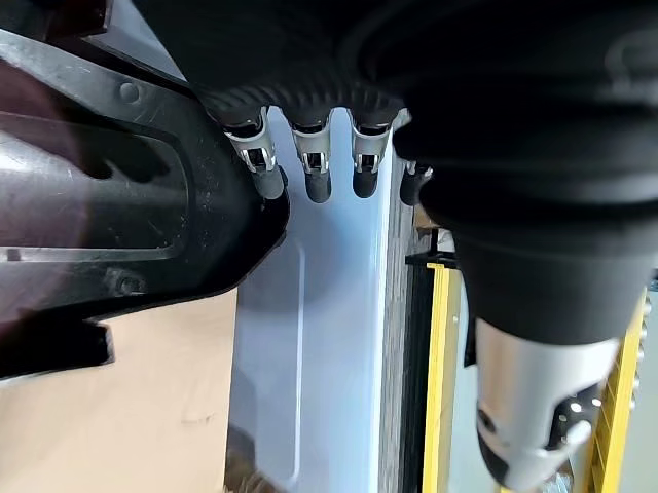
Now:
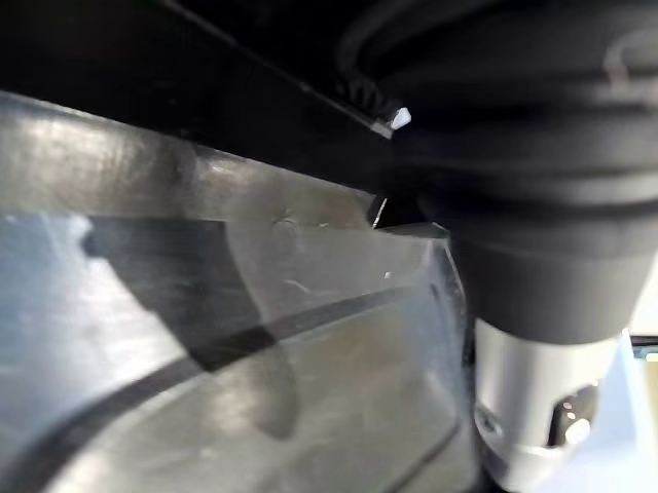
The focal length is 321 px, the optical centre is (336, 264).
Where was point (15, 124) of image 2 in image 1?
out of view
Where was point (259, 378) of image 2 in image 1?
out of view
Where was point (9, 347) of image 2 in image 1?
out of view
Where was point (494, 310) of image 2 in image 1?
on the gripper
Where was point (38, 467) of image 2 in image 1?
out of view
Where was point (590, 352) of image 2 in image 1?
on the gripper
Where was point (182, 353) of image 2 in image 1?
out of view
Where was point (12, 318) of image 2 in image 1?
out of view
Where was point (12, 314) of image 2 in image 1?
out of view
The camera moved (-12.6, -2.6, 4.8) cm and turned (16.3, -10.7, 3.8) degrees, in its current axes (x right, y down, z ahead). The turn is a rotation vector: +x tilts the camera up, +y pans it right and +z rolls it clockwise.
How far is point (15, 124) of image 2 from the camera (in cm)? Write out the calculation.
Same point in image 1: out of view, so can't triangulate
Depth by eye ~ 7.3 cm
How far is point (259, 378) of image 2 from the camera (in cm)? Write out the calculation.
Same point in image 1: out of view, so can't triangulate
Depth by eye ~ 10.3 cm
